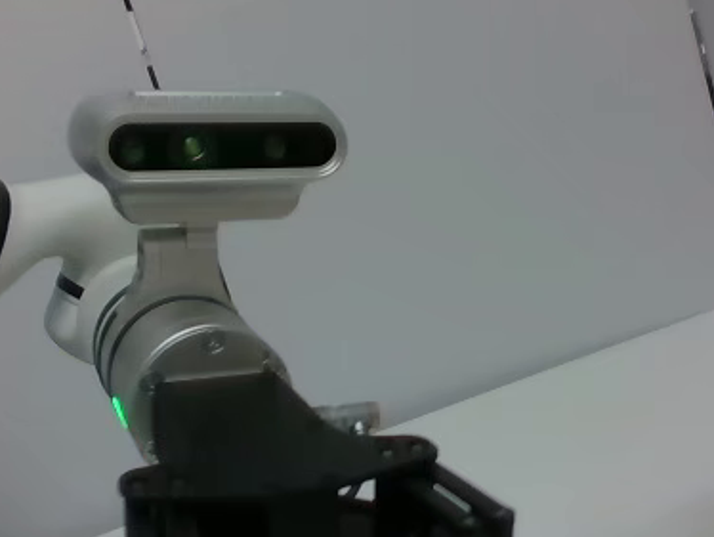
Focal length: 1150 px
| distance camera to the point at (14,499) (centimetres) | 82.8 |
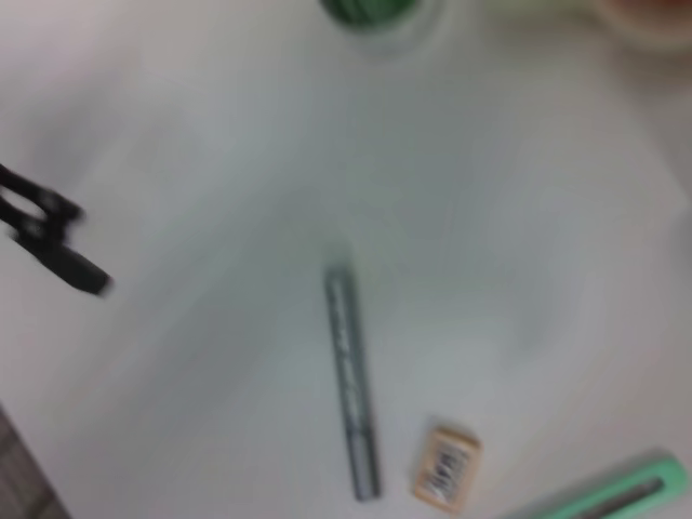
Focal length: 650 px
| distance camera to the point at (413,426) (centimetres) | 30.8 |
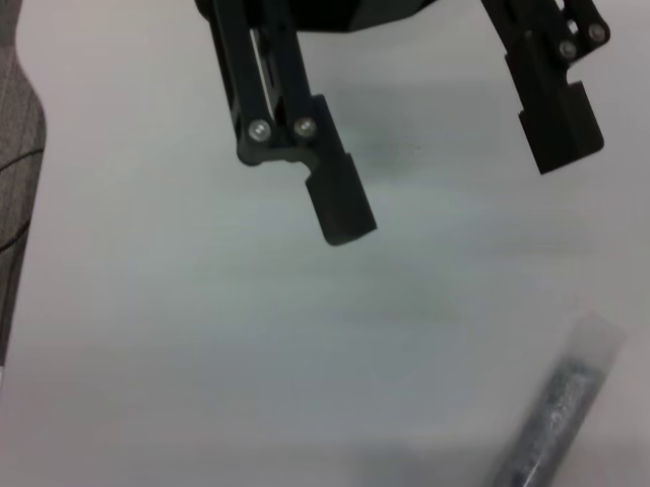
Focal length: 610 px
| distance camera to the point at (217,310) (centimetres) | 22.4 |
